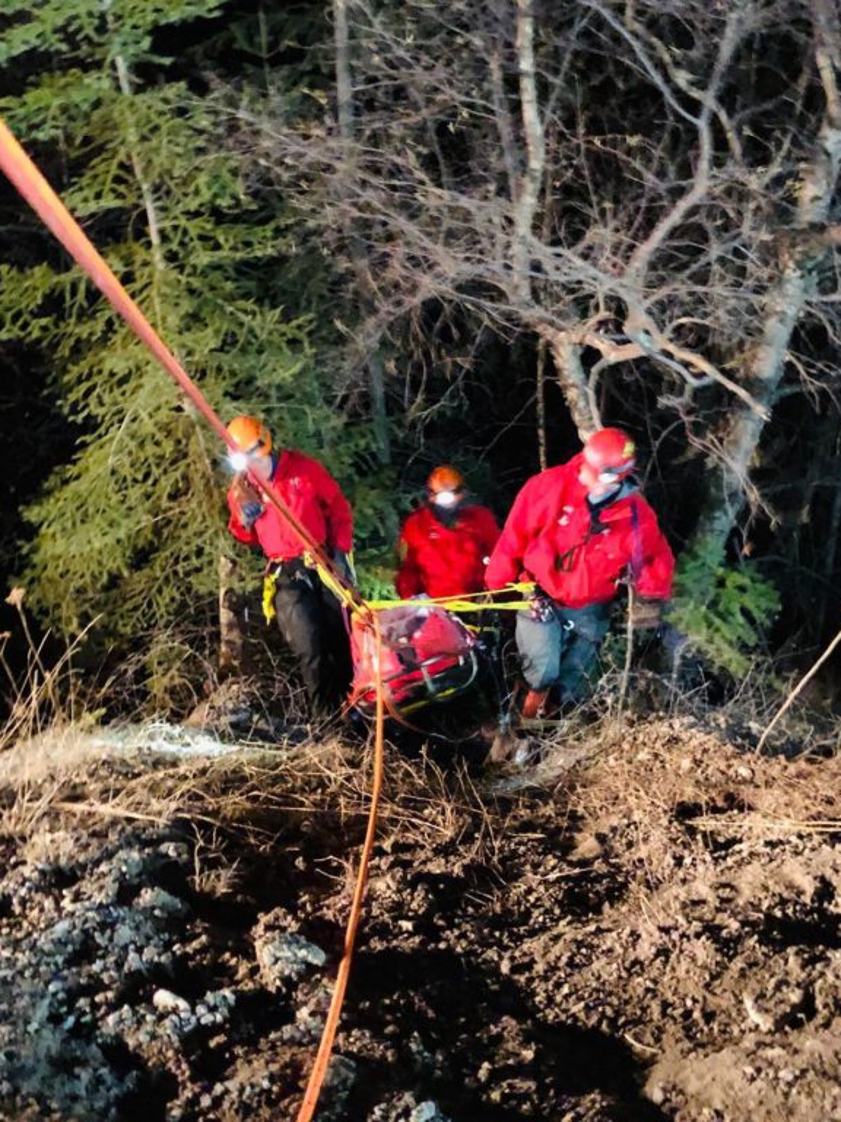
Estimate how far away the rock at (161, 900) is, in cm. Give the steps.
Edge pixels: (140, 893), (183, 915)
Real span ≈ 18.1 cm
Span in pixels = √((183 - 140)² + (915 - 893)²) = 48 px
Focal length ≈ 940 px
Depth = focal length · real span / span in pixels = 940 · 18.1 / 48 = 354.5 cm
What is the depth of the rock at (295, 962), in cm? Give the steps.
Edge pixels: (256, 958), (328, 958)
Real span ≈ 25.1 cm
Span in pixels = 328 - 256 = 72 px
Depth = focal length · real span / span in pixels = 940 · 25.1 / 72 = 327.7 cm
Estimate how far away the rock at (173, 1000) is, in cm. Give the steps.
Edge pixels: (152, 996), (190, 1012)
Real span ≈ 13.1 cm
Span in pixels = √((190 - 152)² + (1012 - 996)²) = 41 px
Depth = focal length · real span / span in pixels = 940 · 13.1 / 41 = 300.3 cm
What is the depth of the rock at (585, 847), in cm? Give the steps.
Edge pixels: (570, 852), (603, 852)
Real span ≈ 14.9 cm
Span in pixels = 603 - 570 = 33 px
Depth = focal length · real span / span in pixels = 940 · 14.9 / 33 = 424.4 cm
